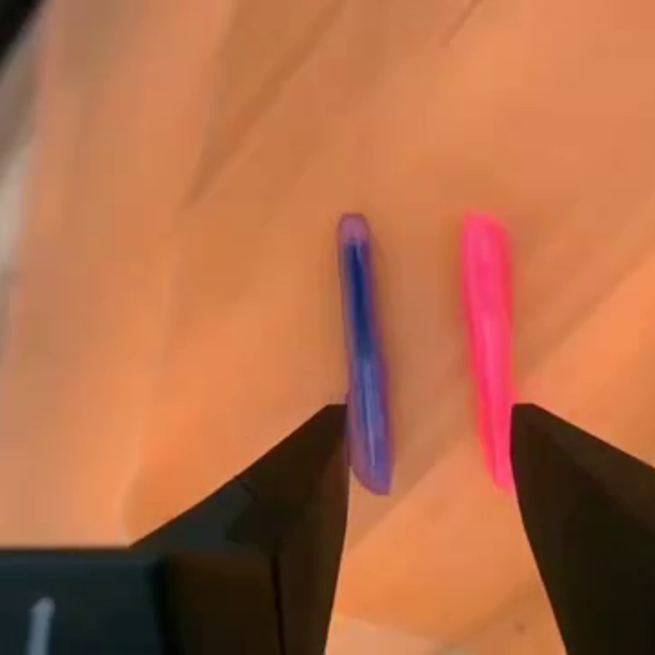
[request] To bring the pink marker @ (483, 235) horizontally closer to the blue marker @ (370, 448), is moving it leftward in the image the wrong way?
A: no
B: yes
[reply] A
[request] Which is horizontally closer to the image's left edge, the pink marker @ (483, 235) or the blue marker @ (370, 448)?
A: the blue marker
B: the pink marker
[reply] A
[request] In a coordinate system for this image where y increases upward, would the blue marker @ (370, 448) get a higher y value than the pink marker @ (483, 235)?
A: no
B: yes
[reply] A
